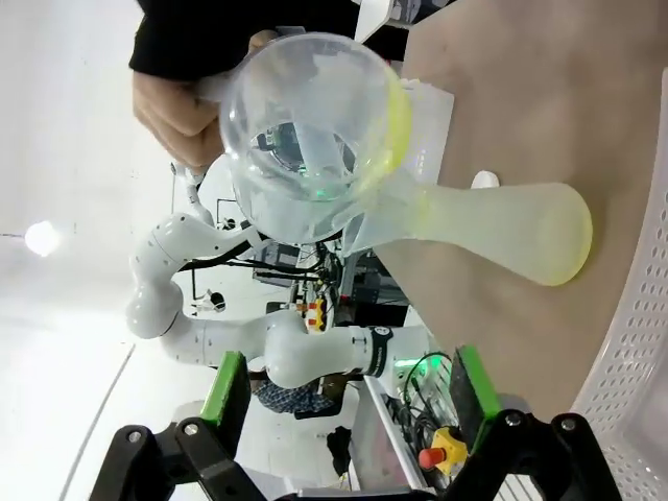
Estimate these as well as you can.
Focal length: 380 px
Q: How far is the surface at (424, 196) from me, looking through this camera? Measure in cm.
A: 28.7cm.
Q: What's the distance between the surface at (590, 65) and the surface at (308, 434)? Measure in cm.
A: 307.0cm.
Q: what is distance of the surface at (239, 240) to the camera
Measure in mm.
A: 798mm.
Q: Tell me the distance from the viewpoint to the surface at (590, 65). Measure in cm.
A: 29.0cm.
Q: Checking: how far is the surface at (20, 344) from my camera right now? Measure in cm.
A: 290.1cm.
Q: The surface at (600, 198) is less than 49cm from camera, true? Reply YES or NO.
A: YES.
